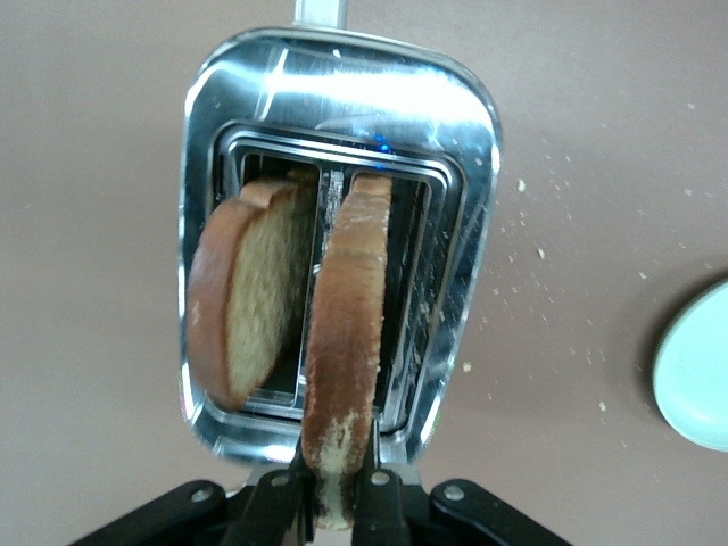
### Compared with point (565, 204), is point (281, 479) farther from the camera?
no

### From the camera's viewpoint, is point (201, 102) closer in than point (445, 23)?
yes

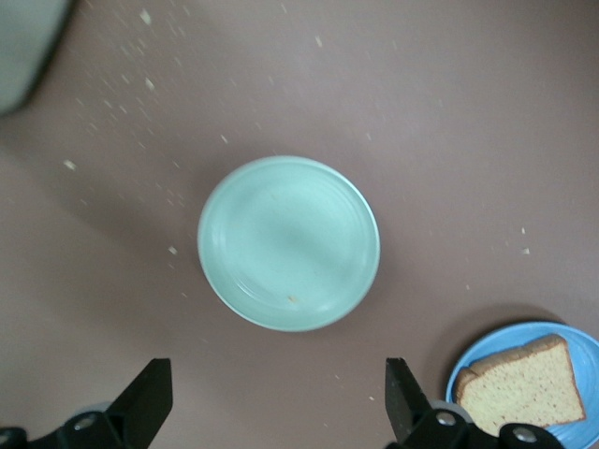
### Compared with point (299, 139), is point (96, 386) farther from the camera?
yes

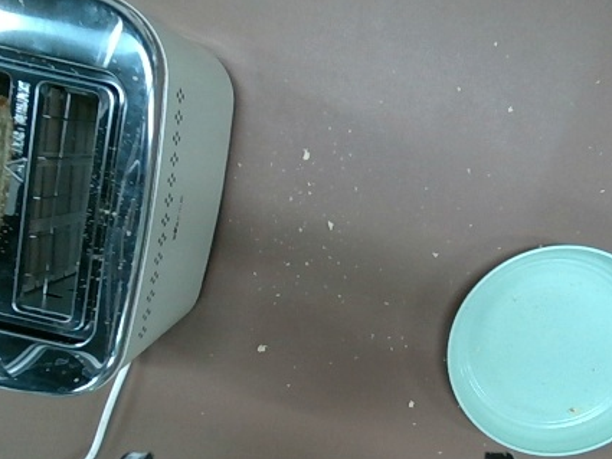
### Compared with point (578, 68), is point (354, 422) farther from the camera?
yes

